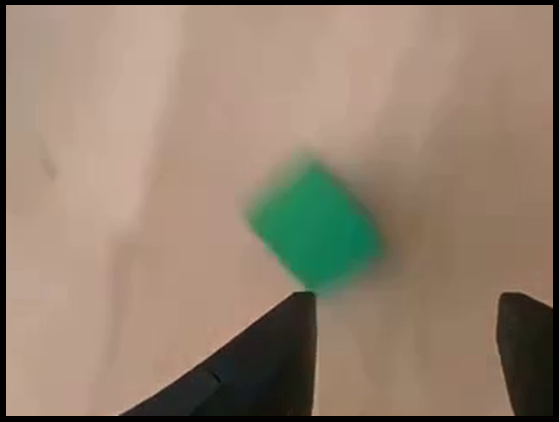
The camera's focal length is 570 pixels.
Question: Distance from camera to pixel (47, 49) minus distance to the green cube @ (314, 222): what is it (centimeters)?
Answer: 3 cm

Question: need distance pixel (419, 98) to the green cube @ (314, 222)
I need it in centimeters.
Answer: 6 cm

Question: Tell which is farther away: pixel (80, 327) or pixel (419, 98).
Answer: pixel (80, 327)

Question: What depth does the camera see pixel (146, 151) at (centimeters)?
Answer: 21 cm

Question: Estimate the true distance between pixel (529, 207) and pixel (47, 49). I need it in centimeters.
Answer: 18 cm

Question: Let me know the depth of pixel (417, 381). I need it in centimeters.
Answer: 20 cm

